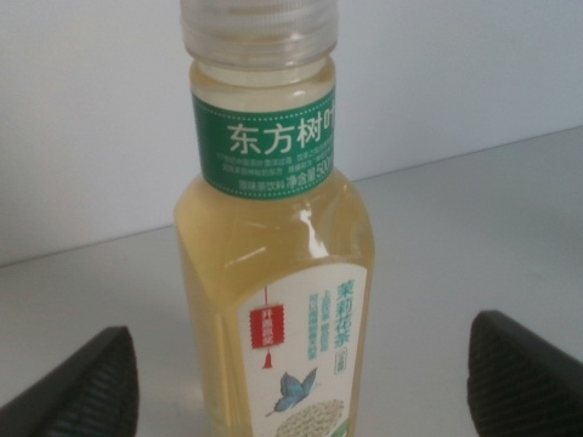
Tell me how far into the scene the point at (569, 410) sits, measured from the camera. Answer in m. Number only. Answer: 0.081
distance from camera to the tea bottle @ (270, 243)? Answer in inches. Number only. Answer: 6.5
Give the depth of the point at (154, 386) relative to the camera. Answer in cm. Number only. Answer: 29.2
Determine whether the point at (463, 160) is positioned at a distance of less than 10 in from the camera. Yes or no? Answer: No
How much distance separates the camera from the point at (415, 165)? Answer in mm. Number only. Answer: 430
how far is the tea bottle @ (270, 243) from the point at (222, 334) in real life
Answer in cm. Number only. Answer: 3.7
